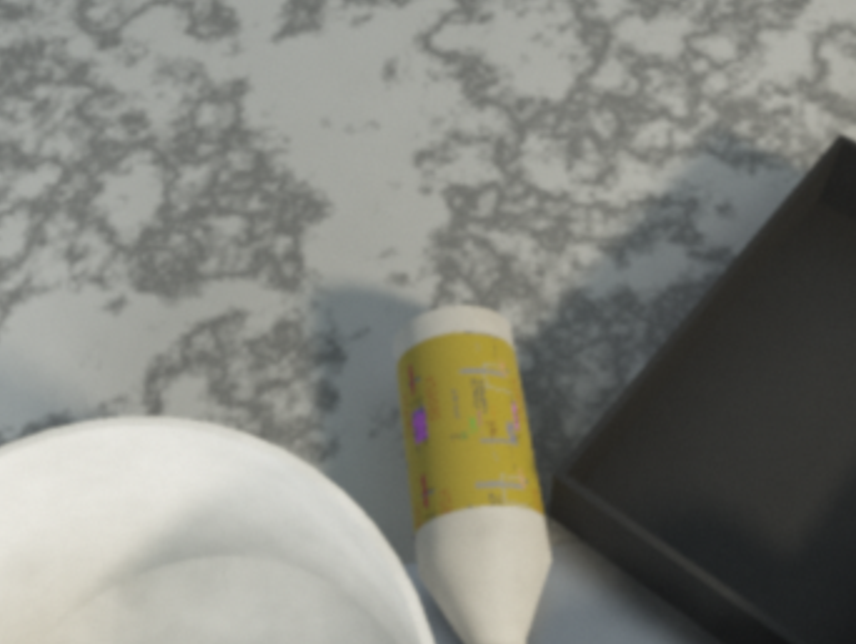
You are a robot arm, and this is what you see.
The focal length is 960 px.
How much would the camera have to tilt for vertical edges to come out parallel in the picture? Around 57 deg
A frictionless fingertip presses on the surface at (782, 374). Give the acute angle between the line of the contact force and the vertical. Around 0 deg
